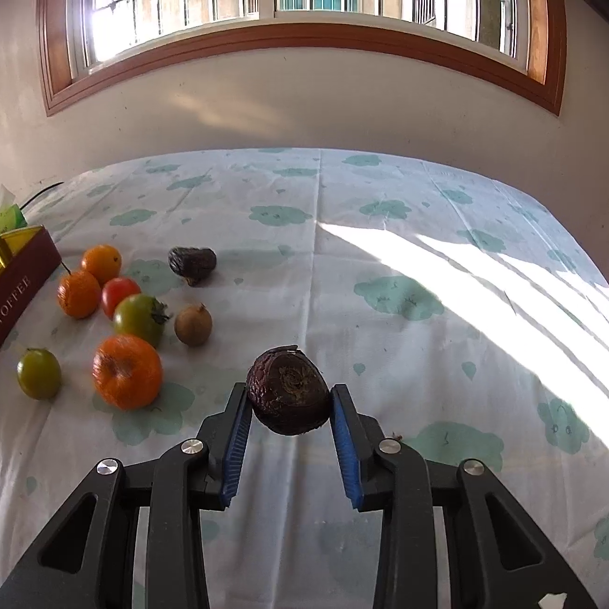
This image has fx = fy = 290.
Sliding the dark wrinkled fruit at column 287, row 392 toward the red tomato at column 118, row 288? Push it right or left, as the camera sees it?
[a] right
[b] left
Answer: [b] left
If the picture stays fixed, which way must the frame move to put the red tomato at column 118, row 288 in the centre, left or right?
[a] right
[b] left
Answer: [b] left
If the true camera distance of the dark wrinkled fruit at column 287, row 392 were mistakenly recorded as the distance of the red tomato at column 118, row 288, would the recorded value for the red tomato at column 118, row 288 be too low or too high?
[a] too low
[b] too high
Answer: [a] too low
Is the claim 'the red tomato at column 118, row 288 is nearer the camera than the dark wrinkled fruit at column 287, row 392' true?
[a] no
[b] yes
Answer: [a] no
